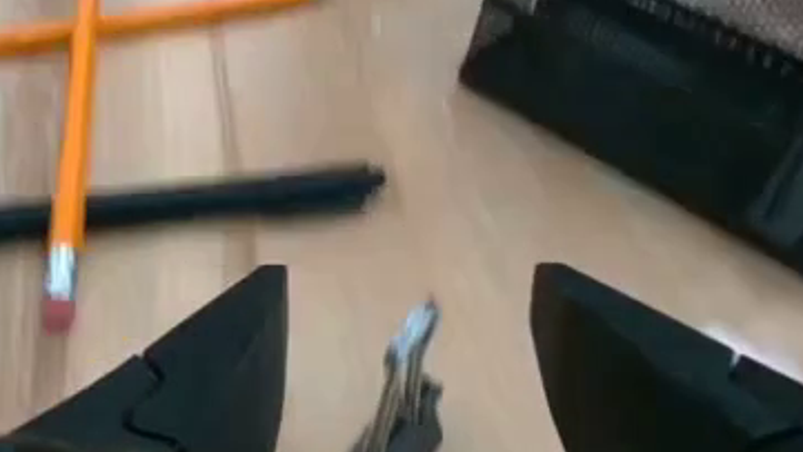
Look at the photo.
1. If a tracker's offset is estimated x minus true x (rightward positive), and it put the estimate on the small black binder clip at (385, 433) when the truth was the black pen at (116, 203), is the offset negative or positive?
Positive.
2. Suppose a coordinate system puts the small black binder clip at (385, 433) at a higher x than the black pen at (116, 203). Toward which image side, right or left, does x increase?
Right.
